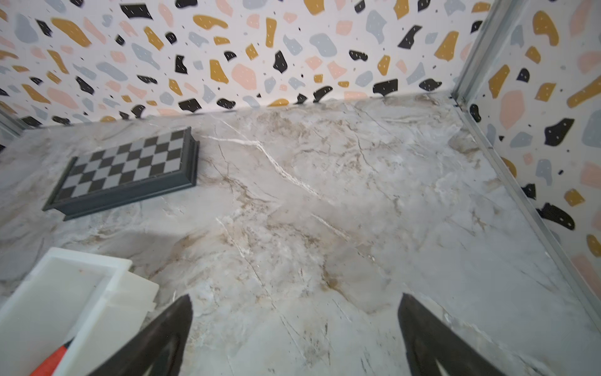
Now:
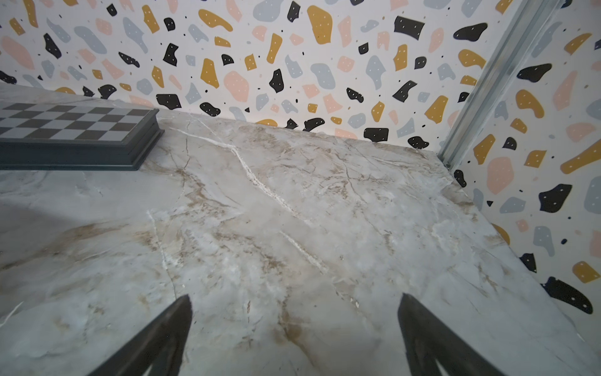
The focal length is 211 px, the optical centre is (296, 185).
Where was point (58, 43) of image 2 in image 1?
[88, 82]
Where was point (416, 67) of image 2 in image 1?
[419, 9]
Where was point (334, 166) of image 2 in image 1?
[347, 140]
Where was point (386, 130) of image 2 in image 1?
[395, 80]
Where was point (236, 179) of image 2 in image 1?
[268, 175]
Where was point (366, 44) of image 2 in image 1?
[362, 2]
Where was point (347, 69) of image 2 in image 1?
[346, 31]
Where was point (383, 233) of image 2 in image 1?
[392, 198]
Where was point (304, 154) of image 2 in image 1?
[319, 133]
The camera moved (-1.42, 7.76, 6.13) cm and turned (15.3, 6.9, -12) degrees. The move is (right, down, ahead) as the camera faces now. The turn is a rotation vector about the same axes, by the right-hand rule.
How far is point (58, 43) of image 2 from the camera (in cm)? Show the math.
Same point in image 1: (88, 82)
Lens distortion: small, but non-square pixels can throw off triangulation
Depth ≈ 45.3 cm
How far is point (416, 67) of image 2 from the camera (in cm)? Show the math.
Same point in image 1: (419, 9)
Lens distortion: small, but non-square pixels can throw off triangulation
Depth ≈ 41.0 cm
